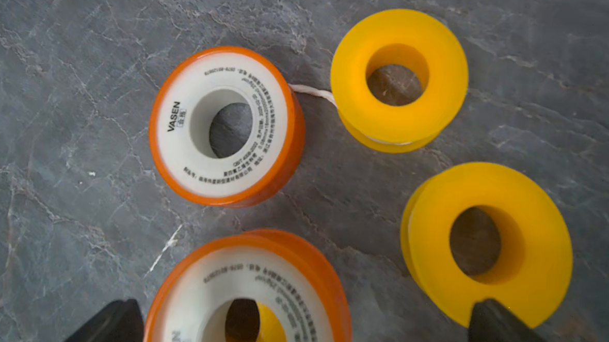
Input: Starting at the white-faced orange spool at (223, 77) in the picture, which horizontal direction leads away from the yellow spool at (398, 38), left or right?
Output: left
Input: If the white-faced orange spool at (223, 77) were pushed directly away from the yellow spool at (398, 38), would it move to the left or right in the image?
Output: left
